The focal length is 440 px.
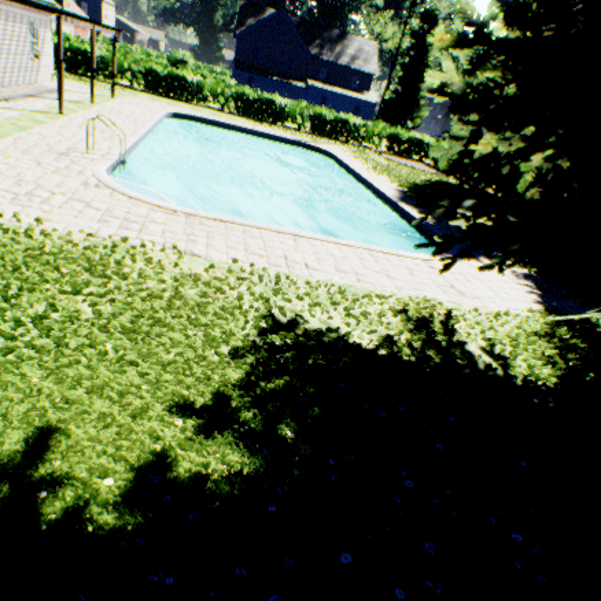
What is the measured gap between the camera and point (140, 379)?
4376mm

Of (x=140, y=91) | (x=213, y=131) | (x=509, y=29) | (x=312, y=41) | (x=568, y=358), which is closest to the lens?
(x=509, y=29)

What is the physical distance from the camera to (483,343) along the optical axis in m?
7.48

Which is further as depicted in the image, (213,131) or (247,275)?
(213,131)

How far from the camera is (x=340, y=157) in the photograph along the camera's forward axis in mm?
26521

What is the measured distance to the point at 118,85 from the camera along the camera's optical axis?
32.1 metres

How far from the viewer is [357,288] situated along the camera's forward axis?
8289 mm

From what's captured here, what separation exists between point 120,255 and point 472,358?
5.76m

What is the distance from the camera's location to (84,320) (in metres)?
5.03

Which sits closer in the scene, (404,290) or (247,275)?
(247,275)

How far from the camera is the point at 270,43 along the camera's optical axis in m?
65.0

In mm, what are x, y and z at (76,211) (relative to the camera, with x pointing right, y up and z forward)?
(-4148, 1615, 8169)

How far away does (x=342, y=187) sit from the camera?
2459cm

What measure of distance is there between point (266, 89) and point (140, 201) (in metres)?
64.3

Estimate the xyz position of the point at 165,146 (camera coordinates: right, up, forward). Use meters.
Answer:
(-7.84, 8.83, 26.12)

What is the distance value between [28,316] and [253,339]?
2.59 meters

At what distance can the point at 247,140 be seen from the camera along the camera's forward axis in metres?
28.3

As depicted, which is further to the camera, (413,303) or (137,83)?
(137,83)

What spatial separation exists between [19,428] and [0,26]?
21065 millimetres

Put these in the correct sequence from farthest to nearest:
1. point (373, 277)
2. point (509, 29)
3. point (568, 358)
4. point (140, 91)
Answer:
point (140, 91), point (373, 277), point (568, 358), point (509, 29)

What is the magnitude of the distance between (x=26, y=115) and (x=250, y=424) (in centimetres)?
1550

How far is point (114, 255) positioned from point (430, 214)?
483 cm

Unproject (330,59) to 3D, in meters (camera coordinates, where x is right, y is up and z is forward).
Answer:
(4.15, 34.37, 67.15)
